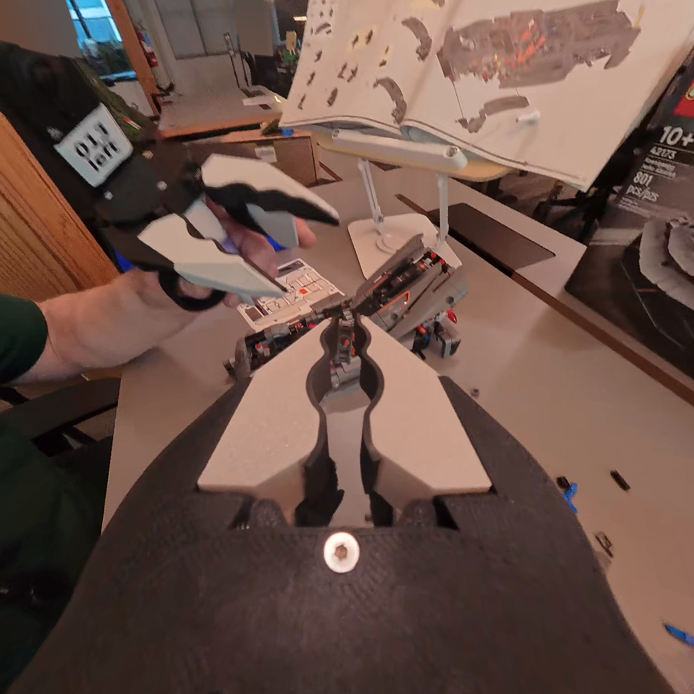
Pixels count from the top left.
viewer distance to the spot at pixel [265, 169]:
18 centimetres
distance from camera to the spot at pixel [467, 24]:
34 centimetres
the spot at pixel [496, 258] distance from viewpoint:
52 centimetres
